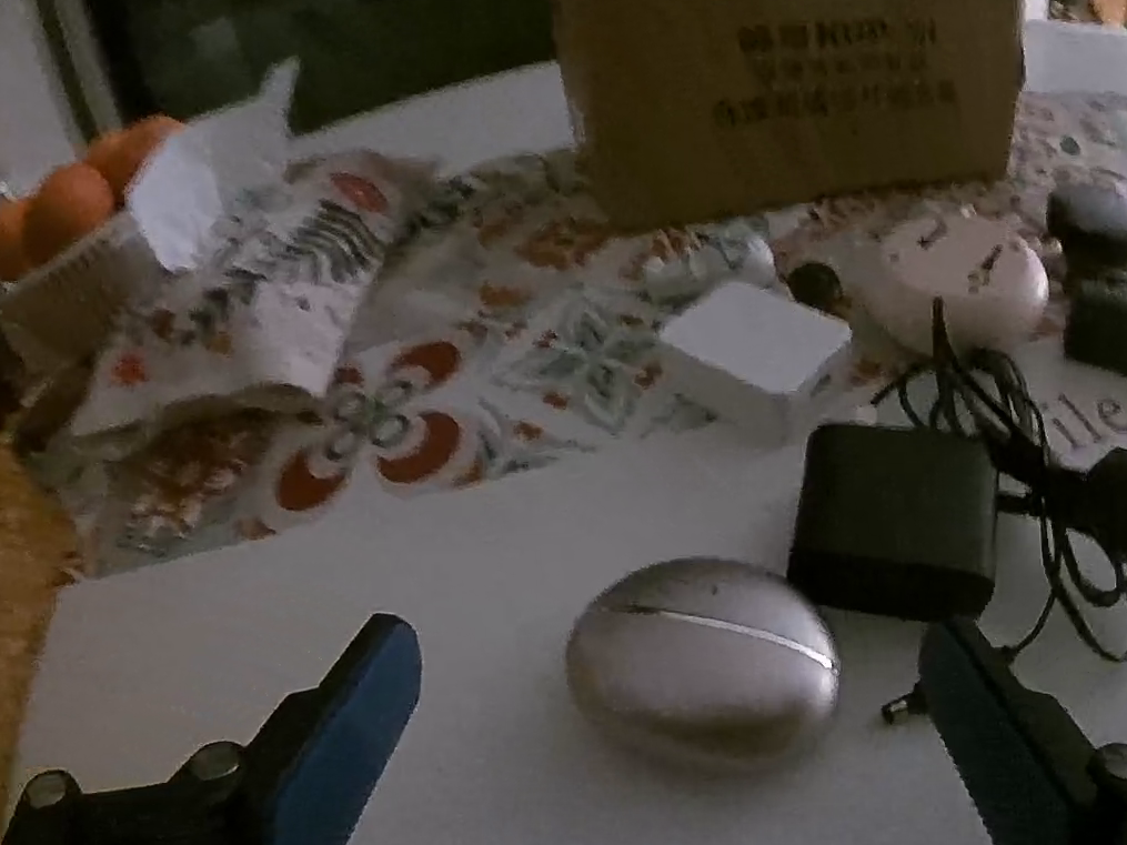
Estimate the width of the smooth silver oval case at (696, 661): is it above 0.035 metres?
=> yes
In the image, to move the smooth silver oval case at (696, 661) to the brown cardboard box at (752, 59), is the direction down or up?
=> up
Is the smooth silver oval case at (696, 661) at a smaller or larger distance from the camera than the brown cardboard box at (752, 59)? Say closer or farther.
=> closer
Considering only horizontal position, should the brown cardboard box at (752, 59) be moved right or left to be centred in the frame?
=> left
